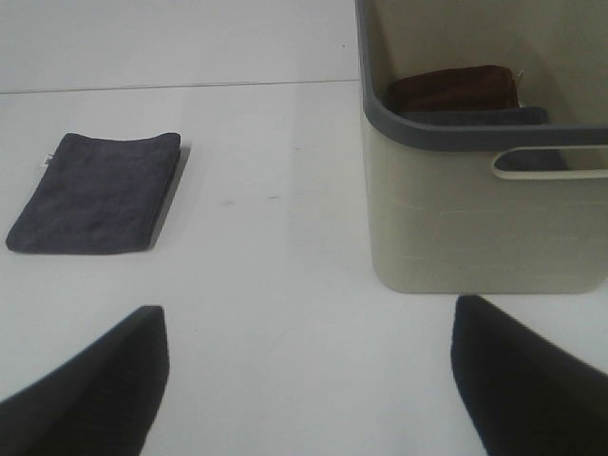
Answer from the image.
How far is the point at column 182, row 29 to the point at column 104, row 142, in inches? Round it.
Answer:
approx. 13 inches
How far from the camera would you say the point at column 104, row 142 is, in inches? Round it.
Answer:
approx. 23 inches
Which is closest to the camera between the point at column 182, row 29 and the point at column 317, row 388?
Answer:
the point at column 317, row 388
